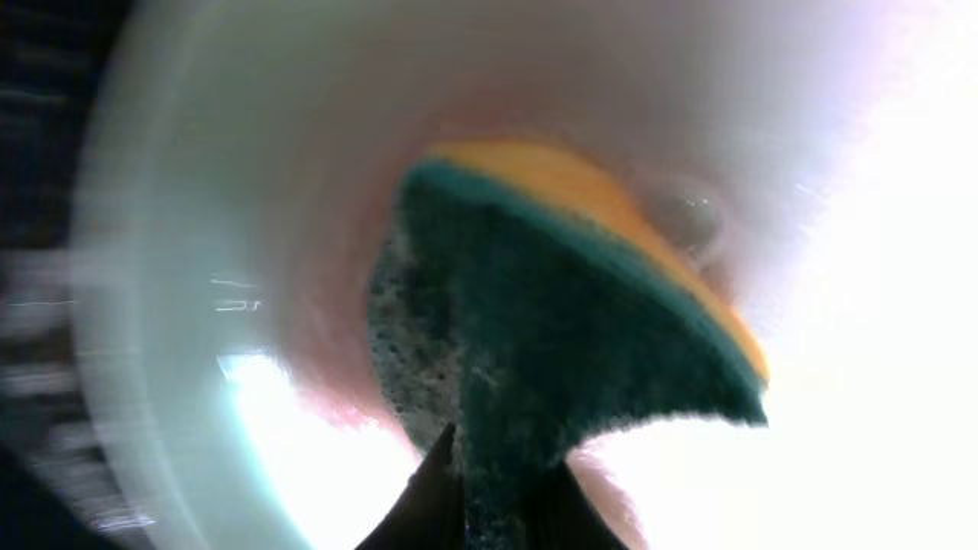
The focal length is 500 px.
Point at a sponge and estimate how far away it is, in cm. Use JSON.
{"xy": [555, 335], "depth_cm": 7.6}
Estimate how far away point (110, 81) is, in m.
0.08
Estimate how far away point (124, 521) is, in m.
0.11
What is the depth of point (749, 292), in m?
0.09
